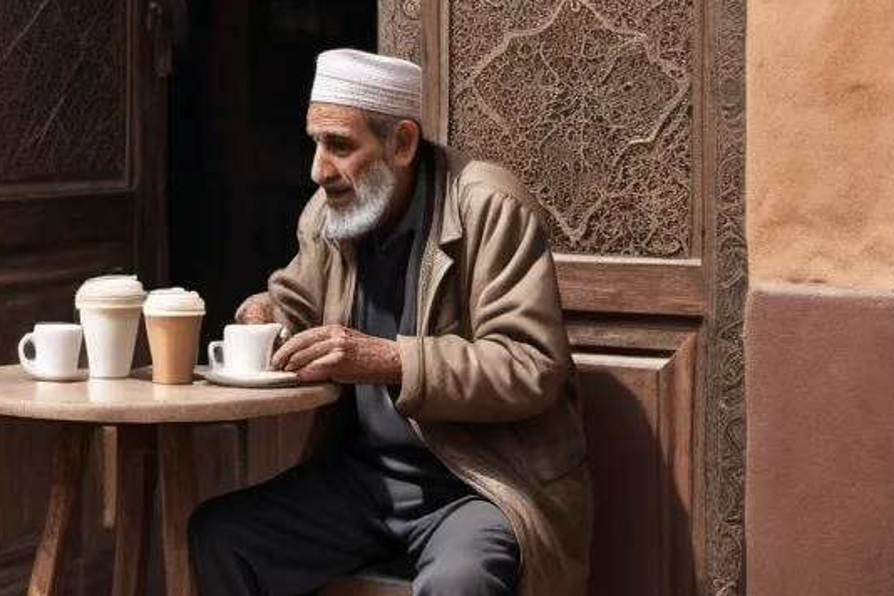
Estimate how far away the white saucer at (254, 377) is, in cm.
469.9
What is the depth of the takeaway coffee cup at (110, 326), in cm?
482.8
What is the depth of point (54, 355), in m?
4.879
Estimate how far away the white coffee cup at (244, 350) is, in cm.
472.3
